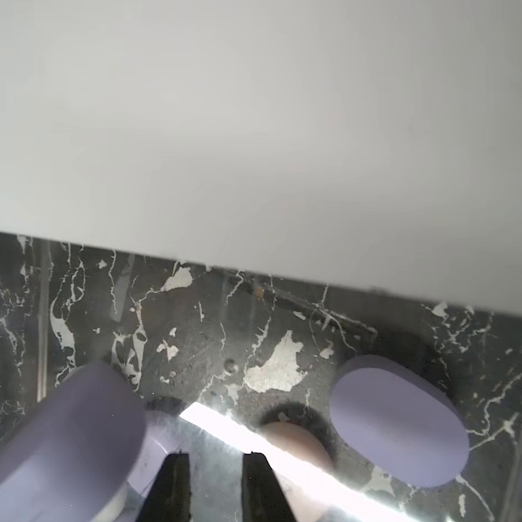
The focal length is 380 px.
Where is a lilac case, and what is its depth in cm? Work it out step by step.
Position in the image: (396, 418)
Endpoints: (373, 462), (427, 381)
Apparent span = √((427 − 373)² + (462 − 381)²) = 97 px
Real span ≈ 4.2 cm
Distance = focal length × real span / apparent span = 380 × 4.2 / 97 = 16.5 cm
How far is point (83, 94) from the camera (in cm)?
6.7
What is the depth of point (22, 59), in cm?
7.1
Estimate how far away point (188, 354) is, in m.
0.23
